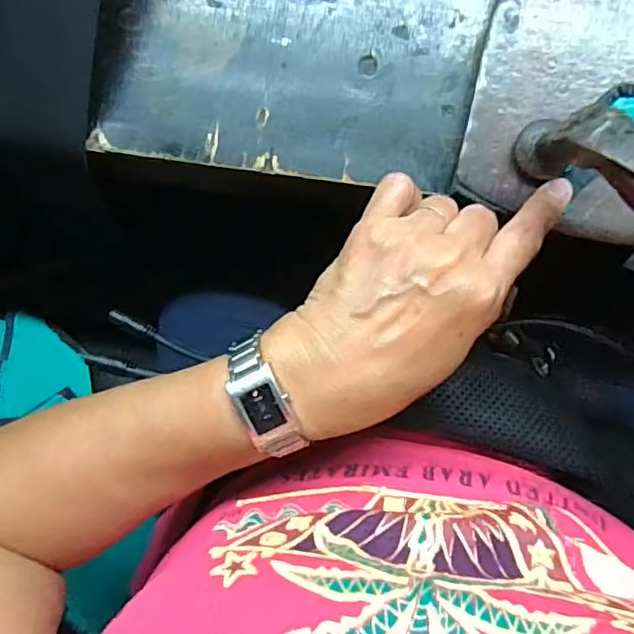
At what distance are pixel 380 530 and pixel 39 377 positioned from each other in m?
0.417

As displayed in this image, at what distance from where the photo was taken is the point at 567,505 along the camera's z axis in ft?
0.938

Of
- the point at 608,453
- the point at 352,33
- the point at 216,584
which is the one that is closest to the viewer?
the point at 216,584

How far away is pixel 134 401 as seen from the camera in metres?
0.281

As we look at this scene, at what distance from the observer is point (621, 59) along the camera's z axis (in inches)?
11.71

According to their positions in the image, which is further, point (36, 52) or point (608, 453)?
point (608, 453)

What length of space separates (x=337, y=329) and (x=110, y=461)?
12.3 cm

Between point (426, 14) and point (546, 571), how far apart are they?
28.0 cm

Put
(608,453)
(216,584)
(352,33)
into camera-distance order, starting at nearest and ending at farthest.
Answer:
(216,584) < (352,33) < (608,453)

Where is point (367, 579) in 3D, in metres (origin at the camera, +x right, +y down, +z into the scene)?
(0.017, 0.090, 0.214)

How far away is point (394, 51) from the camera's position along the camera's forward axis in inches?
12.60

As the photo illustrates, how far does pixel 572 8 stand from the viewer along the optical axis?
29.7 cm

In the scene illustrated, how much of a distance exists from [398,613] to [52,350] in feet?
1.490

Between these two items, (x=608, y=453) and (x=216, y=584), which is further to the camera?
(x=608, y=453)

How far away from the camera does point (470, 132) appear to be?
0.303 m

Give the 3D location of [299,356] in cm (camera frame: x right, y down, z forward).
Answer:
(-0.9, 1.6, 25.6)

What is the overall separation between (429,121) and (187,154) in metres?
0.137

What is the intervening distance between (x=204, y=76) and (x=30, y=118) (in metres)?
0.115

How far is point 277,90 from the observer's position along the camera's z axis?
0.323 m

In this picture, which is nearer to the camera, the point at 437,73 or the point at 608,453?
the point at 437,73

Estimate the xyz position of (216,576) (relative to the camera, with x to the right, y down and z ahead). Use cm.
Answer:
(-3.7, 9.2, 21.9)

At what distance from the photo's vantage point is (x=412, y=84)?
0.321 meters

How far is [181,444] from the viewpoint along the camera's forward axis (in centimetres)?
27.0
